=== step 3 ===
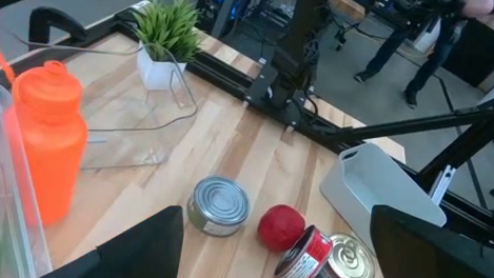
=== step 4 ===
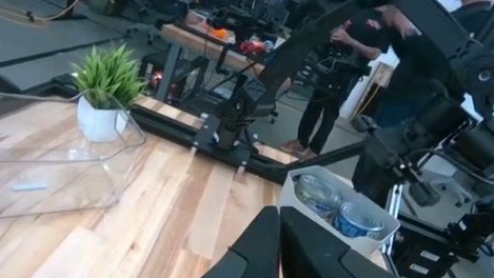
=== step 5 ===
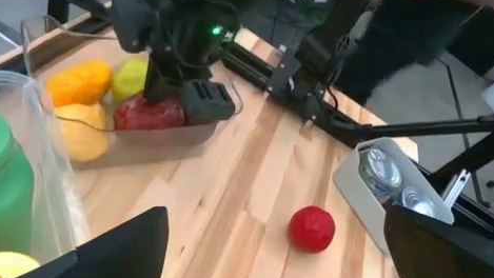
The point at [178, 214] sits 45 cm from the camera.
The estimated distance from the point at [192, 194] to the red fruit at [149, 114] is 12 cm.
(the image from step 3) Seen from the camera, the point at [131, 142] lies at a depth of 53 cm.
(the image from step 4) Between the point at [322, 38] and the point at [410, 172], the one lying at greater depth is the point at [322, 38].
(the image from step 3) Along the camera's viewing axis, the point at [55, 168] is 32 cm out.
